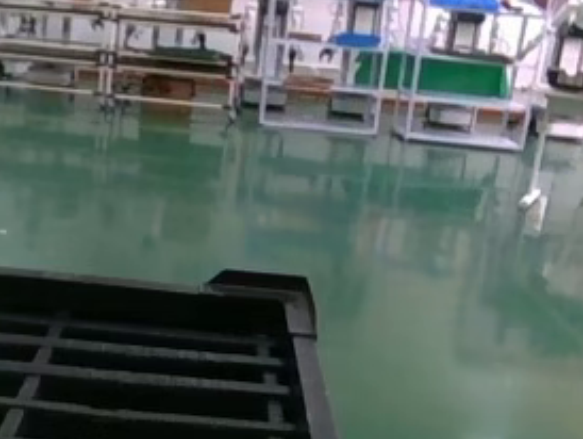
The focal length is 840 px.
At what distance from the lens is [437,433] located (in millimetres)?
2325

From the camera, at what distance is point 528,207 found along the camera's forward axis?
4973 mm

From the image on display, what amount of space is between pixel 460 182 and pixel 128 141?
2.06 meters

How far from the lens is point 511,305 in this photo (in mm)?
3392

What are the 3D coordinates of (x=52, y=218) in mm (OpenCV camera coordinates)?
(-1057, -5, 3583)

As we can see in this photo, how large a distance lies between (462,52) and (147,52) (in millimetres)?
2284

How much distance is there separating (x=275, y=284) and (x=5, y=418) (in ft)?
0.71

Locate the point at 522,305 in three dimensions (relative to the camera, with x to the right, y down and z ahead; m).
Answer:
(0.874, 0.335, 3.412)

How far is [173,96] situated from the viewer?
246.49 inches

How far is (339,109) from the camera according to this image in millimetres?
6677

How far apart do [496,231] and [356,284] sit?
1282 millimetres

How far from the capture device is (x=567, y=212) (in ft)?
16.30

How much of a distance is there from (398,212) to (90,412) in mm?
4109

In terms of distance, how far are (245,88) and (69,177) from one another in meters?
2.49

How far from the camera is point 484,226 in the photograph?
443.7 cm

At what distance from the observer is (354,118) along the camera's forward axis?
263.13 inches

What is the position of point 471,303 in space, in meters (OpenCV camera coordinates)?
(0.672, 0.324, 3.350)

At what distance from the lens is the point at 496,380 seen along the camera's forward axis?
2.73 metres
